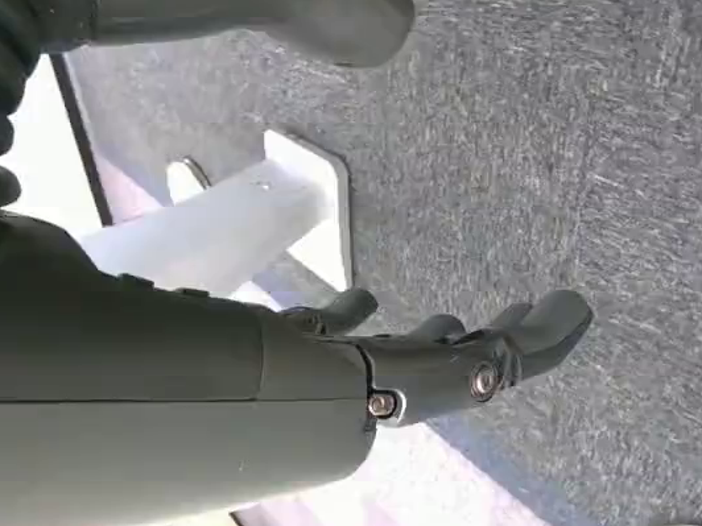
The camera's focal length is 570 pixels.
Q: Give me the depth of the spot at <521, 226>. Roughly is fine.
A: Roughly 78 cm.
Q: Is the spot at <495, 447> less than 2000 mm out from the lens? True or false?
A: True.
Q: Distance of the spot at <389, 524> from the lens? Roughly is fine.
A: About 160 cm.
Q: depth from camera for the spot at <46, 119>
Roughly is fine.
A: It's roughly 257 cm from the lens.
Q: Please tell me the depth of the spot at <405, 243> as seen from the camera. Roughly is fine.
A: 102 cm, roughly.
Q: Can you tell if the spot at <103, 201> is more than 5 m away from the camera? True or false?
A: False.
